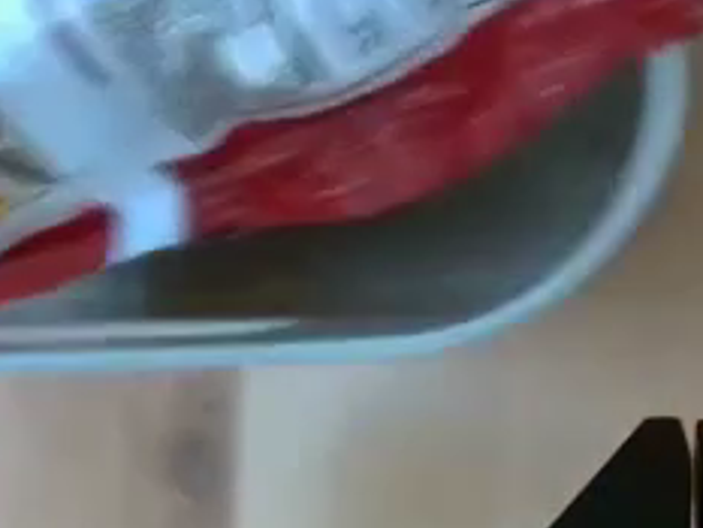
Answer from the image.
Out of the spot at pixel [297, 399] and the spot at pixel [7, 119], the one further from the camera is the spot at pixel [297, 399].
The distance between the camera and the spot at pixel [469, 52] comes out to 10.8 centimeters.
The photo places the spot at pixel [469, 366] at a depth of 15.9 centimeters.
